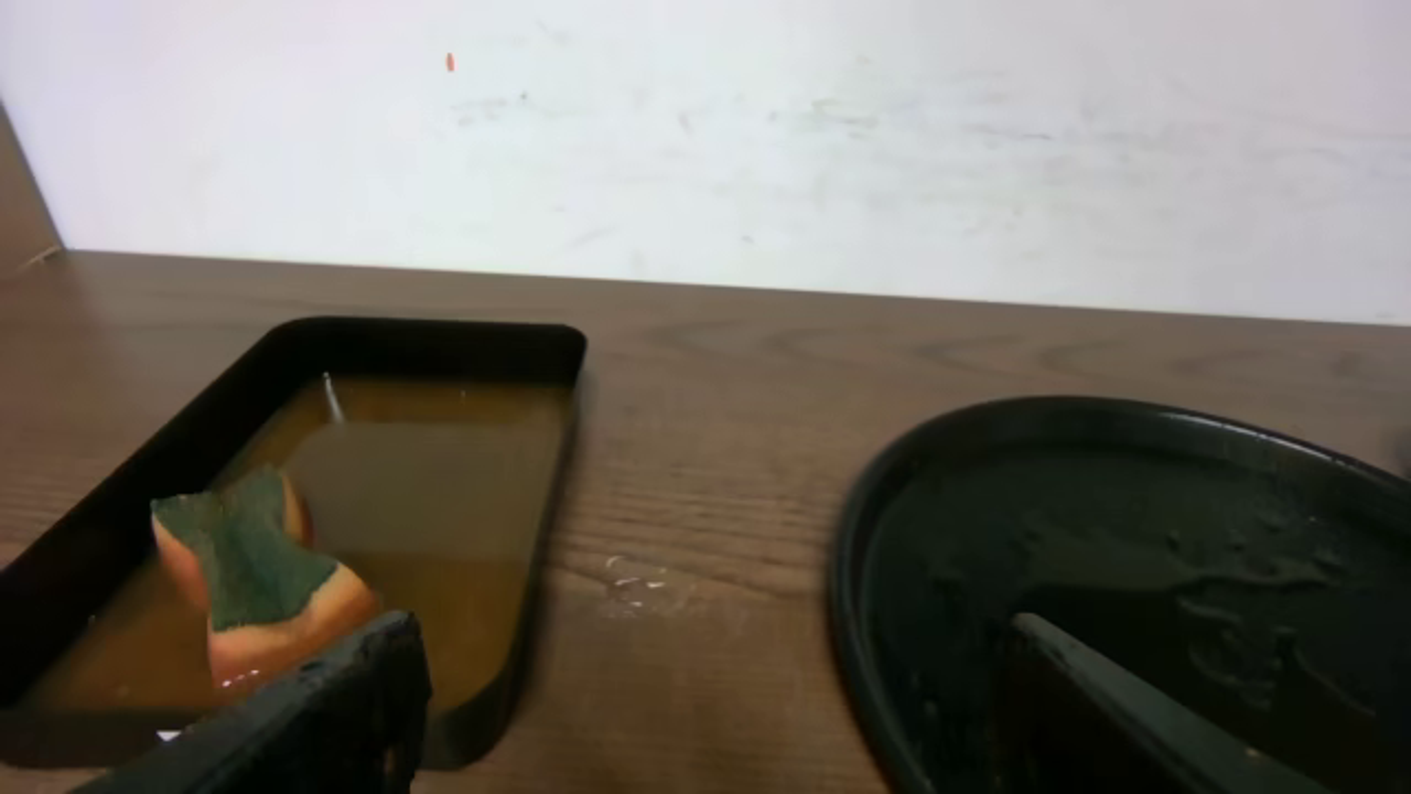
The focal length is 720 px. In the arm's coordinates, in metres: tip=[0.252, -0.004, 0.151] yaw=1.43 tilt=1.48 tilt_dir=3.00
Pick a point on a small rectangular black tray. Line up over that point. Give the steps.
Small rectangular black tray: at (71, 570)
Spot straight below the gripper: below the image
Gap right in the image ~ -0.242 m
Gap up in the image ~ 0.136 m
Image right, in the arm's axes = (cos(yaw), sin(yaw)) = (cos(1.43), sin(1.43)) = (0.140, 0.990)
Image up, in the arm's axes = (-sin(yaw), cos(yaw)) = (-0.990, 0.140)
Move = gap right * image right + gap up * image up = -0.242 * (0.140, 0.990) + 0.136 * (-0.990, 0.140) = (-0.169, -0.221) m
Target = tip + move = (0.252, -0.004) + (-0.169, -0.221) = (0.083, -0.225) m
Length of the move = sqrt((-0.169)**2 + (-0.221)**2) = 0.278 m
Lined up to begin with (within 0.02 m)? 0.278 >= 0.02, so no
